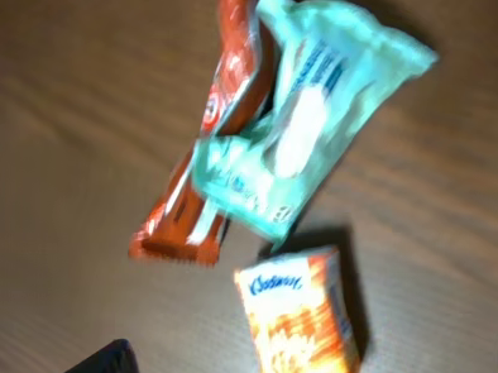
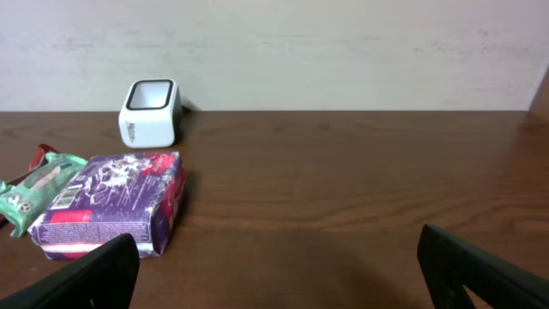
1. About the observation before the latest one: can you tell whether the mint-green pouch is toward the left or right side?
right
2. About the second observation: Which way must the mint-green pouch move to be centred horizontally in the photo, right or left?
right
